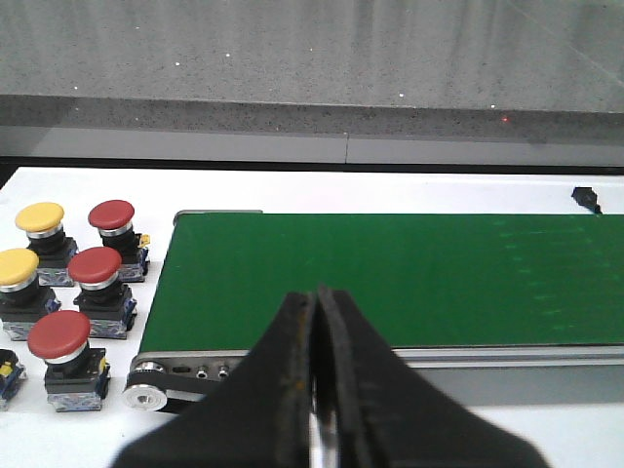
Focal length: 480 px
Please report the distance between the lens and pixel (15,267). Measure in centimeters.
Around 36.3 cm.
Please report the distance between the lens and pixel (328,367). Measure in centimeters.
Around 10.0 cm.
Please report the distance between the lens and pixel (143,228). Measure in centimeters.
Around 51.9 cm.
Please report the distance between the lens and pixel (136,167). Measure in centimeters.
Around 61.7 cm.
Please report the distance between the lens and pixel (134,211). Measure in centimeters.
Around 42.6 cm.
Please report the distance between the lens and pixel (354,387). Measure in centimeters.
Around 7.3 cm.
